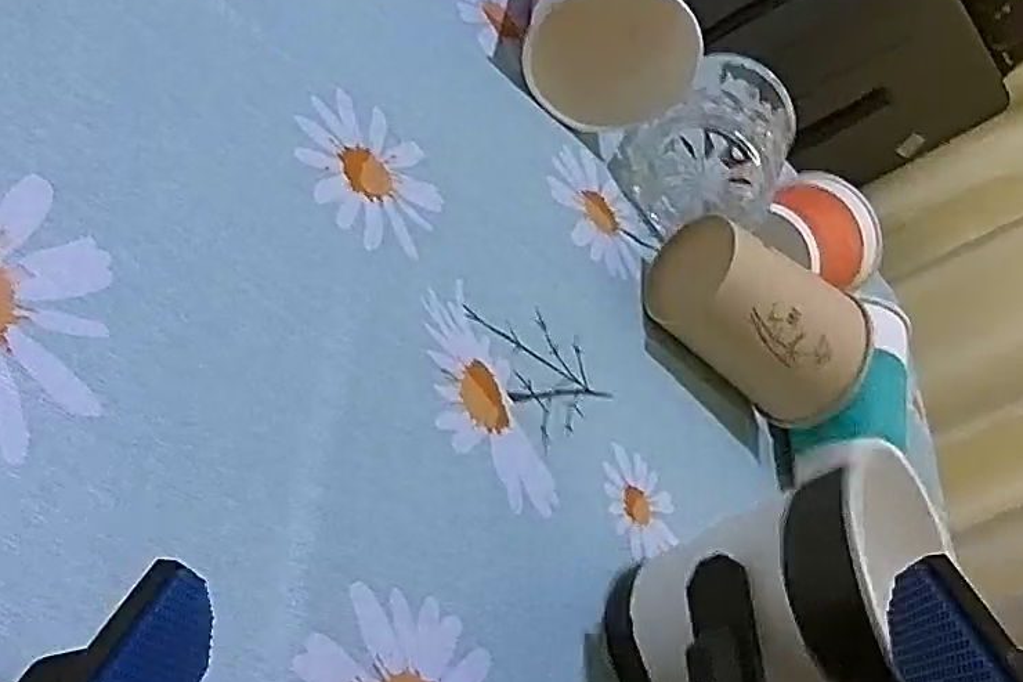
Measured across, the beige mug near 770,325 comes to 56 millimetres.
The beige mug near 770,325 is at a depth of 335 millimetres.
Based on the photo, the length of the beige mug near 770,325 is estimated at 105 millimetres.
